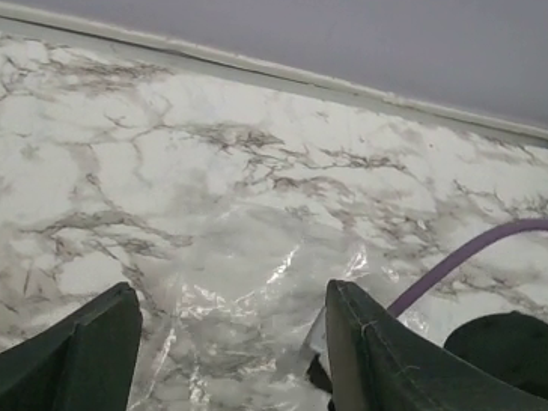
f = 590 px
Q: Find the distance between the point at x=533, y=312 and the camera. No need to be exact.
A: Approximately 62 cm.
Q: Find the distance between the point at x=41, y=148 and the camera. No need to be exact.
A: Approximately 54 cm.
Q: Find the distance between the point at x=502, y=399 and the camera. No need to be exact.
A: Approximately 8 cm.
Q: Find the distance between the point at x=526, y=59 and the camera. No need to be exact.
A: Approximately 68 cm.
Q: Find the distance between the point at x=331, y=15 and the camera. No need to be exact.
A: Approximately 63 cm.
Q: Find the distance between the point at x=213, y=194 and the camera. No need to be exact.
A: Approximately 57 cm.
